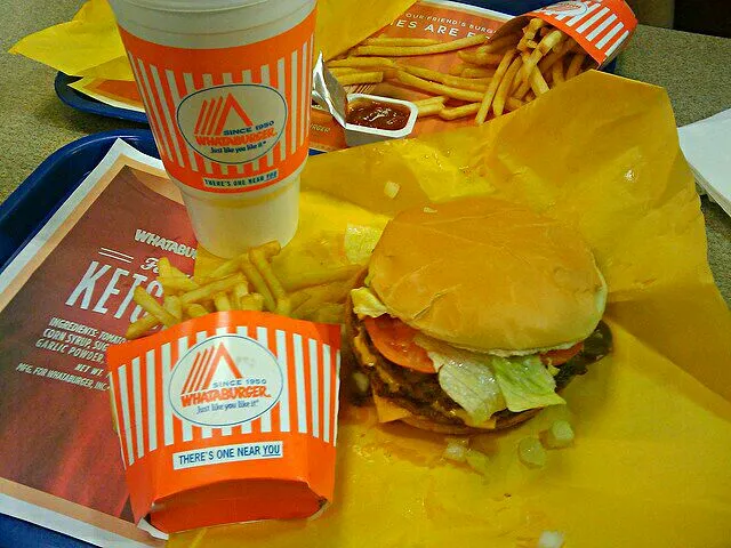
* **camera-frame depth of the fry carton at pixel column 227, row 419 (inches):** 17.4
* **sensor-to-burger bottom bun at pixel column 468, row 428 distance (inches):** 20.2
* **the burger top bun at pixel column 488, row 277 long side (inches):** 4.7
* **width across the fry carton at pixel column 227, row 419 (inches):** 4.1
